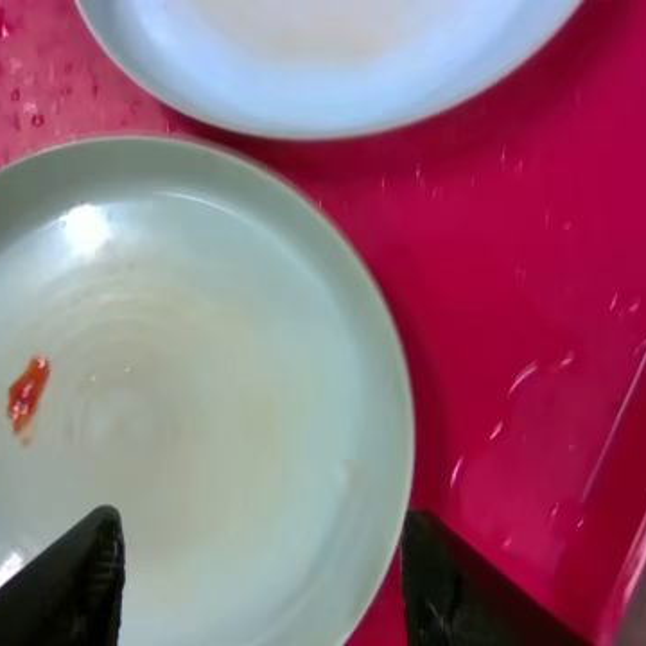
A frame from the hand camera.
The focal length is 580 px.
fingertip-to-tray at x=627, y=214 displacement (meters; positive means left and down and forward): -0.113, -0.027, +0.106
